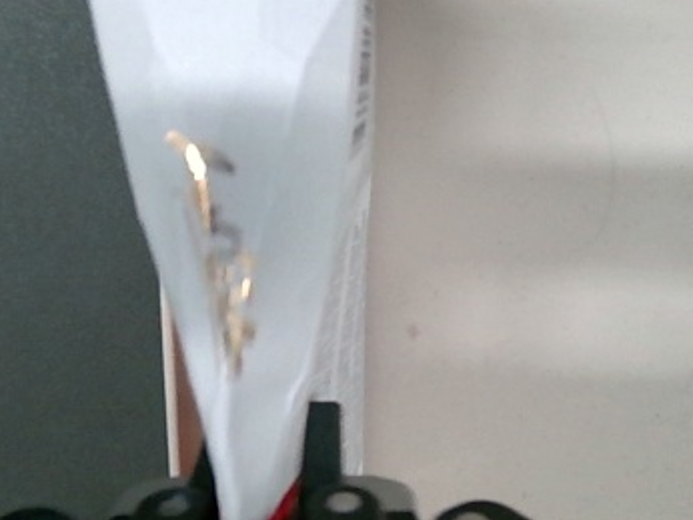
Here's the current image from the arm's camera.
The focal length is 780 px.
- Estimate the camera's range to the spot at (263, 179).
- About 11.4 cm from the camera.
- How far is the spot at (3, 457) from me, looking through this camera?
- Somewhere near 23.0 cm.
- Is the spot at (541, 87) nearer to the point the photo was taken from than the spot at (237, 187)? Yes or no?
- no
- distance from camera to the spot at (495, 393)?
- It's roughly 22.2 cm from the lens.
